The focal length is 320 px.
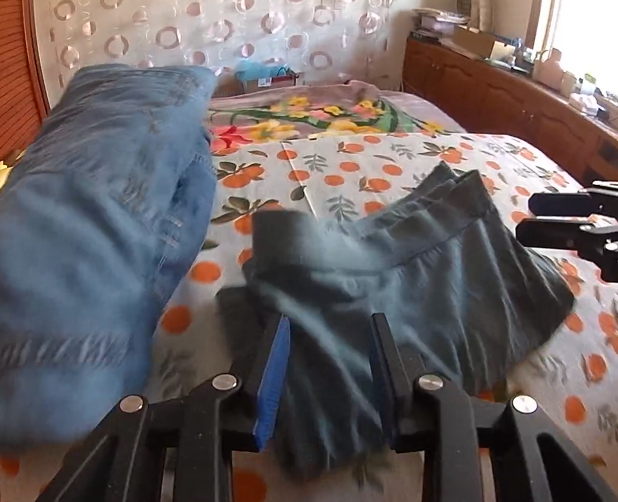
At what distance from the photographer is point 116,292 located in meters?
0.113

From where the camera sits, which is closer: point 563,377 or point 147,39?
point 563,377

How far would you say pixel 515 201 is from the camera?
0.287m

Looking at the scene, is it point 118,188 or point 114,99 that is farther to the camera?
point 114,99

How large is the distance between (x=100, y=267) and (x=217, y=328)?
0.085 meters

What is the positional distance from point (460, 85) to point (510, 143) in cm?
147.7

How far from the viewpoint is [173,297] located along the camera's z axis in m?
0.193

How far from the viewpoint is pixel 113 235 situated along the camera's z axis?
0.122 m

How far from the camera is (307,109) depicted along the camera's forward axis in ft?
3.609

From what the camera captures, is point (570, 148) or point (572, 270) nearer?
point (572, 270)

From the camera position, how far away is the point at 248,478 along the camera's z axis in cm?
11.9

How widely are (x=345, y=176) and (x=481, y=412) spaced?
0.261 m

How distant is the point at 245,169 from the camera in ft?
0.995

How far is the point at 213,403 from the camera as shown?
70 mm

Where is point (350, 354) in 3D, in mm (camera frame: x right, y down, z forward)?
(19, 50, 147)

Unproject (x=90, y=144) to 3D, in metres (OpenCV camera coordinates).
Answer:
(-0.117, -0.055, 0.131)

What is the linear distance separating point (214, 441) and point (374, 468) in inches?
4.14
